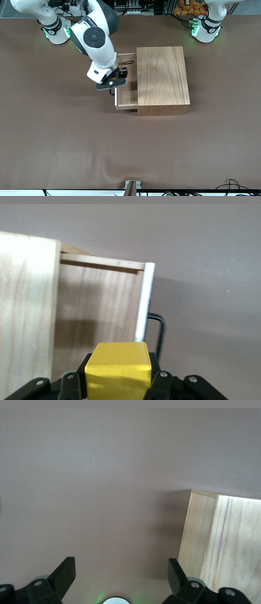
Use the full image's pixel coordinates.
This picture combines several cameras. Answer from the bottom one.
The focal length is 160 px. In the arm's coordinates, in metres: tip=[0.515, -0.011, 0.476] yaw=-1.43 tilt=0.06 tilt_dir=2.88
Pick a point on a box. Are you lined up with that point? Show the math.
Box: pixel (220, 543)
Spot straight below the gripper: (132, 506)
Gap right in the image ≈ 0.253 m
Gap up in the image ≈ -0.080 m
Image right, in the arm's axes = (cos(yaw), sin(yaw)) = (cos(-1.43), sin(-1.43)) = (0.140, -0.990)
Image up, in the arm's axes = (-sin(yaw), cos(yaw)) = (0.990, 0.140)
Move = gap right * image right + gap up * image up = 0.253 * (0.140, -0.990) + (-0.080) * (0.990, 0.140) = (-0.044, -0.262) m
New position = tip + move = (0.515, -0.011) + (-0.044, -0.262) = (0.471, -0.273) m
Distance to move = sqrt((-0.044)^2 + (-0.262)^2) = 0.266 m
Lined up (within 0.02 m)? 0.266 >= 0.02, so no
